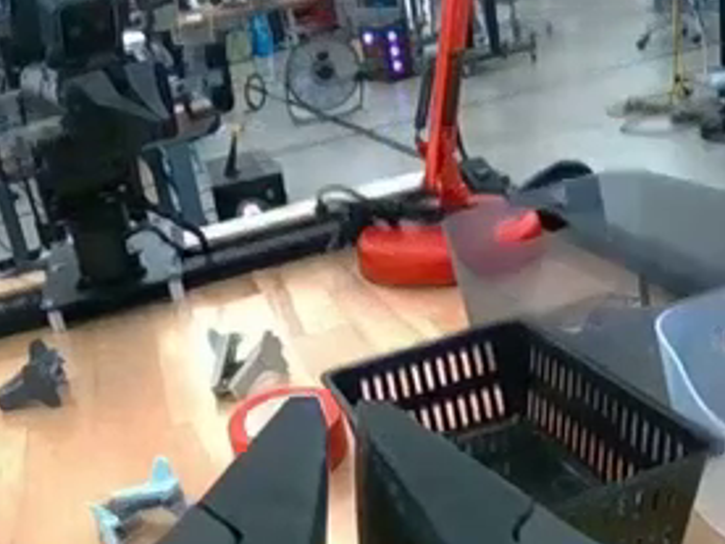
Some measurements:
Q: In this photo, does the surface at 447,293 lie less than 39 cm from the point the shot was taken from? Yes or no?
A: No.
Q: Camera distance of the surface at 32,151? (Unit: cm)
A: 54.9 cm.
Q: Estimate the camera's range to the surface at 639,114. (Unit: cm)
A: 462.4 cm.
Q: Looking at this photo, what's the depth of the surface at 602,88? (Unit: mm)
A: 5080 mm.
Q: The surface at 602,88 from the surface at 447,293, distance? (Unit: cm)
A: 474.0 cm.
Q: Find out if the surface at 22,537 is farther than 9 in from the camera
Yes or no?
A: Yes.
